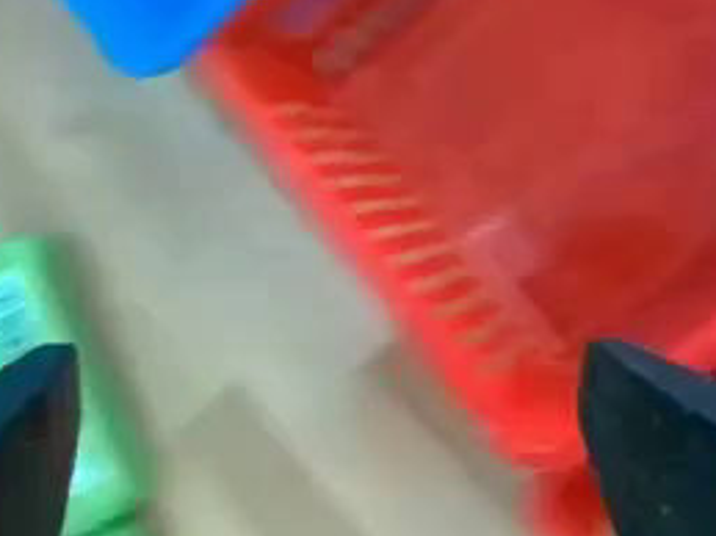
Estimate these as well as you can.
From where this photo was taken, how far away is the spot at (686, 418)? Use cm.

8.8 centimeters

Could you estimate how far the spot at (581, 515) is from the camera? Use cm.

17.7 centimeters

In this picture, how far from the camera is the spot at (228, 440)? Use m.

0.247 meters

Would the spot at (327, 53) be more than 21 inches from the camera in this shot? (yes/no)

no

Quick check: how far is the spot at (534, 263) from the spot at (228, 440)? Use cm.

9.5 centimeters

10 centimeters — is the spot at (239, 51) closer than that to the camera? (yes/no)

no

